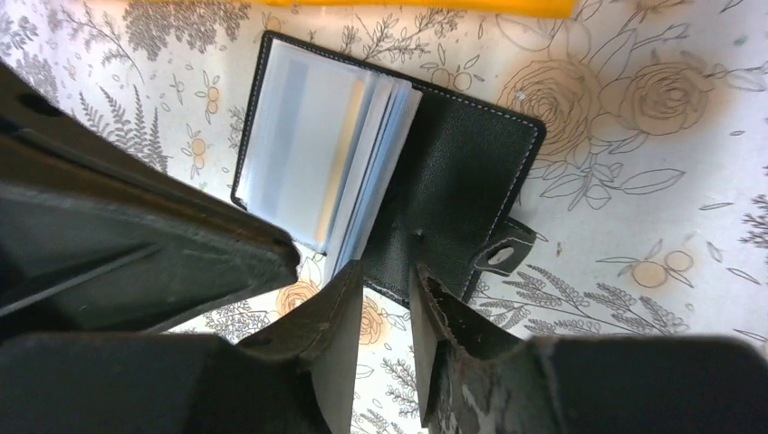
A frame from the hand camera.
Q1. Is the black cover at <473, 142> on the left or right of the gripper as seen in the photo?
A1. right

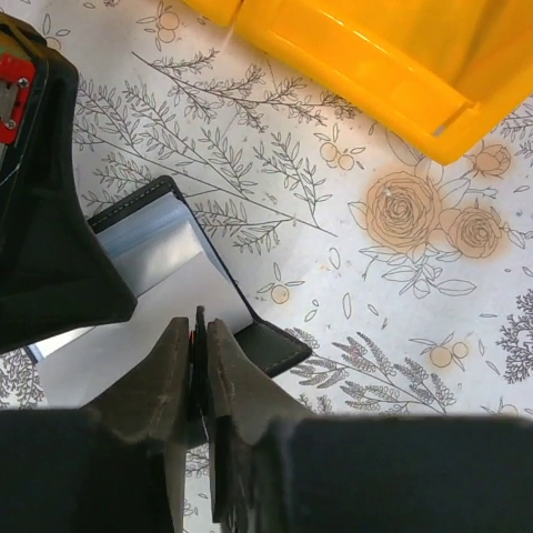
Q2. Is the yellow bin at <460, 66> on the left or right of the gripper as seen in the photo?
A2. right

